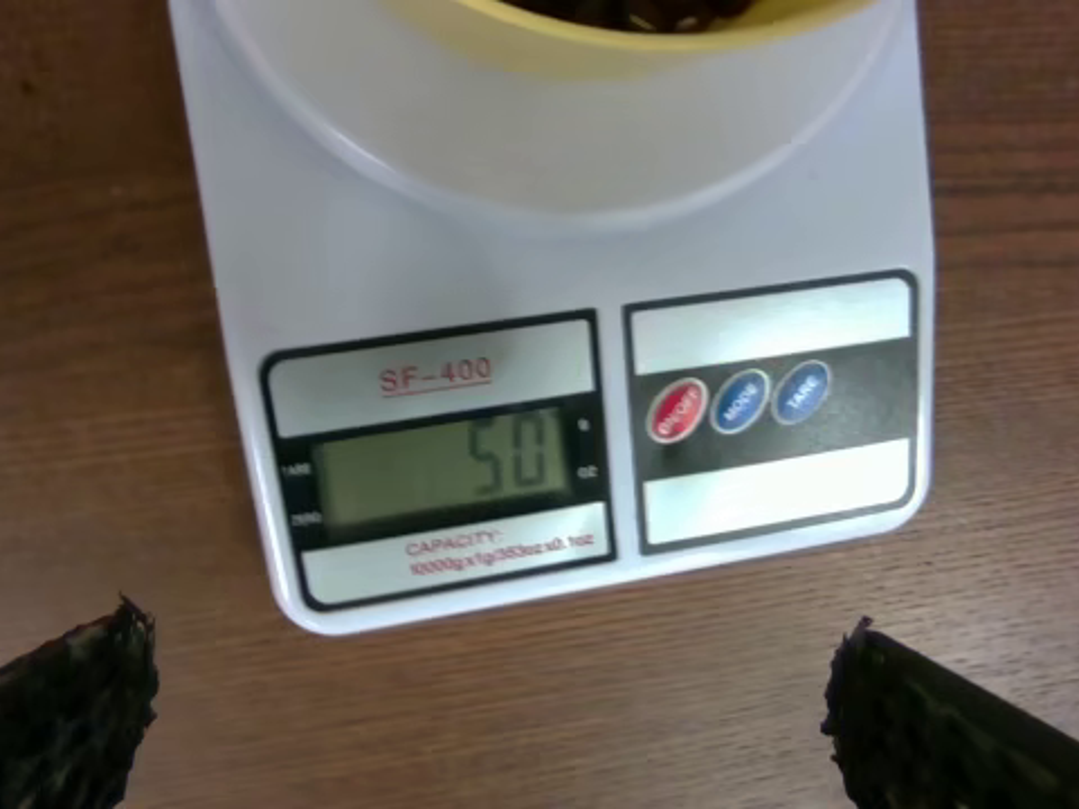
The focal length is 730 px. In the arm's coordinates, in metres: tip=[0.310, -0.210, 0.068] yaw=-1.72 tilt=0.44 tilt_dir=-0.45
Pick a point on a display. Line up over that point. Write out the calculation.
Display: pixel (470, 461)
Where the gripper would land: (459, 551)
Error right in the image ≈ 0.002 m
Error up in the image ≈ 0.020 m
Image right, in the arm's axes = (cos(yaw), sin(yaw)) = (cos(-1.72), sin(-1.72)) = (-0.149, -0.989)
Image up, in the arm's axes = (-sin(yaw), cos(yaw)) = (0.989, -0.149)
Move = error right · image right + error up · image up = 0.002 · (-0.149, -0.989) + 0.020 · (0.989, -0.149) = (0.019, -0.005) m
New position = tip + move = (0.310, -0.210) + (0.019, -0.005) = (0.329, -0.215) m
Distance to move = √(0.019² + (-0.005)²) = 0.01965 m
Lined up before the move (within 0.02 m)? 0.01965 < 0.02, so yes
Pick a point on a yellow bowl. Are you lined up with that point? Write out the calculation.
Yellow bowl: pixel (511, 37)
Where the gripper would land: (459, 551)
Error right in the image ≈ 0.001 m
Error up in the image ≈ 0.080 m
Image right, in the arm's axes = (cos(yaw), sin(yaw)) = (cos(-1.72), sin(-1.72)) = (-0.149, -0.989)
Image up, in the arm's axes = (-sin(yaw), cos(yaw)) = (0.989, -0.149)
Move = error right · image right + error up · image up = 0.001 · (-0.149, -0.989) + 0.080 · (0.989, -0.149) = (0.079, -0.013) m
New position = tip + move = (0.310, -0.210) + (0.079, -0.013) = (0.389, -0.223) m
Distance to move = √(0.079² + (-0.013)²) = 0.080 m
Lined up (within 0.02 m)? 0.080 ≥ 0.02, so no
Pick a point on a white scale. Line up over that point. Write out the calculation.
White scale: pixel (576, 279)
Where the gripper would land: (459, 551)
Error right in the image ≈ 0.023 m
Error up in the image ≈ 0.057 m
Image right, in the arm's axes = (cos(yaw), sin(yaw)) = (cos(-1.72), sin(-1.72)) = (-0.149, -0.989)
Image up, in the arm's axes = (-sin(yaw), cos(yaw)) = (0.989, -0.149)
Move = error right · image right + error up · image up = 0.023 · (-0.149, -0.989) + 0.057 · (0.989, -0.149) = (0.053, -0.031) m
New position = tip + move = (0.310, -0.210) + (0.053, -0.031) = (0.363, -0.241) m
Distance to move = √(0.053² + (-0.031)²) = 0.061 m
Lined up before the move (within 0.02 m)? 0.061 ≥ 0.02, so no
